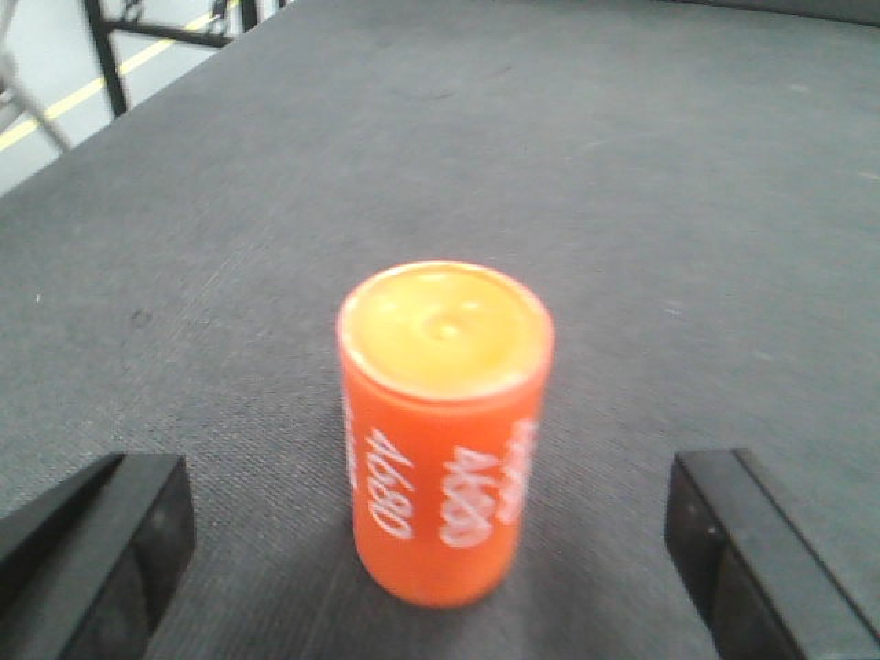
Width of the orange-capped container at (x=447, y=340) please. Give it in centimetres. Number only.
3.9
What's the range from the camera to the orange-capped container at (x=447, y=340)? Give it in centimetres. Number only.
13.0
